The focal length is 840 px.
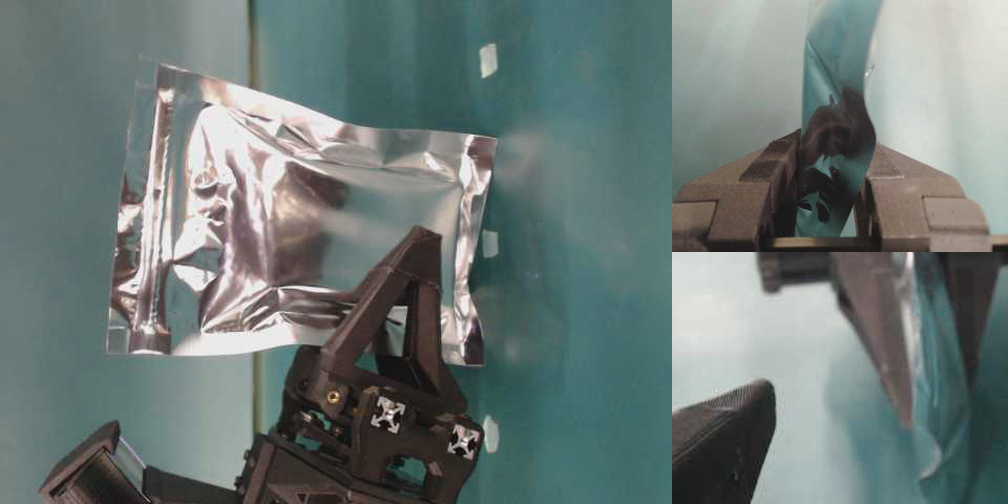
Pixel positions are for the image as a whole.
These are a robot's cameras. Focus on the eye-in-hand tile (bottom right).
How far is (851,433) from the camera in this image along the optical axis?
0.44m

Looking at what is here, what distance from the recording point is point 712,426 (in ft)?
0.42

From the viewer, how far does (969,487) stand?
1.364 ft

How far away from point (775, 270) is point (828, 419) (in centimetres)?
9.1

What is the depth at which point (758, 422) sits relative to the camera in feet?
0.49

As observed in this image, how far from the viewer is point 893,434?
0.44 m

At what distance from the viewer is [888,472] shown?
0.43 metres

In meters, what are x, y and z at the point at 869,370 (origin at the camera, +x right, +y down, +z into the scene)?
(0.016, -0.004, 0.462)

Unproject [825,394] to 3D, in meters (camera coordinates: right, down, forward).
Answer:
(-0.008, 0.009, 0.459)

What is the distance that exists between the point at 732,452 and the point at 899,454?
0.30m

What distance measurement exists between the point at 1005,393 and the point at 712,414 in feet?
1.07

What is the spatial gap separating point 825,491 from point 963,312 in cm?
11.6

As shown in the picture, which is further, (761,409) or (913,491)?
(913,491)

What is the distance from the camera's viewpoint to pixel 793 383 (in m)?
0.47

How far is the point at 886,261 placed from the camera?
38.4 centimetres

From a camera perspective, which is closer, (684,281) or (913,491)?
(913,491)

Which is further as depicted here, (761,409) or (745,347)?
(745,347)

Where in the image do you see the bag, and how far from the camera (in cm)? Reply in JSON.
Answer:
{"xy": [939, 383], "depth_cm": 27.3}
